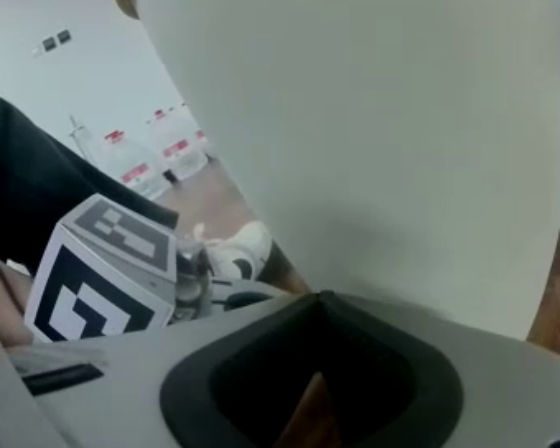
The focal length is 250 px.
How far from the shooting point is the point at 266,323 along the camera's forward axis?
93 millimetres

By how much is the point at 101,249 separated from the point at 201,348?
0.224 feet

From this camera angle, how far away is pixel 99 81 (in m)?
1.635

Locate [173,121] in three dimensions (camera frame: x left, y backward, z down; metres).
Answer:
(0.908, -1.912, -0.817)

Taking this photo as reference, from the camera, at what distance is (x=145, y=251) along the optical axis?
13.3 centimetres

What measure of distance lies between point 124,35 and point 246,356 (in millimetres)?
2569

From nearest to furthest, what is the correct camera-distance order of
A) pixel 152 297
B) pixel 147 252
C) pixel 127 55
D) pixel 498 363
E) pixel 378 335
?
pixel 498 363, pixel 378 335, pixel 152 297, pixel 147 252, pixel 127 55

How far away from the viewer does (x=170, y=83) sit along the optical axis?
6.079 feet

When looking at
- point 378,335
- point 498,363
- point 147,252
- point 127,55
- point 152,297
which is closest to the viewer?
point 498,363

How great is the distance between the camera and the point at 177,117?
1.916m

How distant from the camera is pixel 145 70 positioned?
1752 millimetres

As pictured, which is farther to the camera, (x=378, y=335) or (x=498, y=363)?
(x=378, y=335)

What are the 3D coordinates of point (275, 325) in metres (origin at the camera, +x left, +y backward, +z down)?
(0.002, -0.091, 0.037)

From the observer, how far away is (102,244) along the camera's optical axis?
10.9cm

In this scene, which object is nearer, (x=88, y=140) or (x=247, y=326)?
(x=247, y=326)

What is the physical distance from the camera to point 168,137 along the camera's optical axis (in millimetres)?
1910

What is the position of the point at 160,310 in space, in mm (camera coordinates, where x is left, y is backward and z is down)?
(51, -106, 38)

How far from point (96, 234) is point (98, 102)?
229.1cm

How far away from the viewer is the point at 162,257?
0.453 ft

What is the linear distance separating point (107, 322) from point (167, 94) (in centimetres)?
225.4

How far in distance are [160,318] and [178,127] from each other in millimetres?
2157

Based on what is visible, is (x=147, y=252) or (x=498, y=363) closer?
(x=498, y=363)

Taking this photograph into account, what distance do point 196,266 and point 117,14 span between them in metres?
2.597
